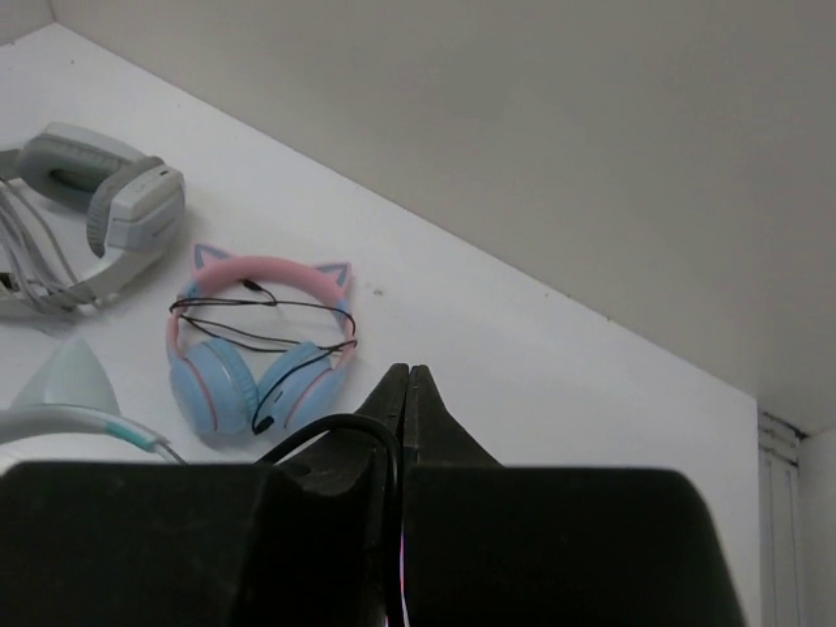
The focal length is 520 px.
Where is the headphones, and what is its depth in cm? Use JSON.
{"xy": [218, 395], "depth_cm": 41.8}
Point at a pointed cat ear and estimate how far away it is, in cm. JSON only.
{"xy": [204, 254], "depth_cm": 53.5}
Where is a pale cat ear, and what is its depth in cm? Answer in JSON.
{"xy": [71, 378], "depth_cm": 25.6}
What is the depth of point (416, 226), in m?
0.684
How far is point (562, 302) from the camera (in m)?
0.689
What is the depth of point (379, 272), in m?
0.626
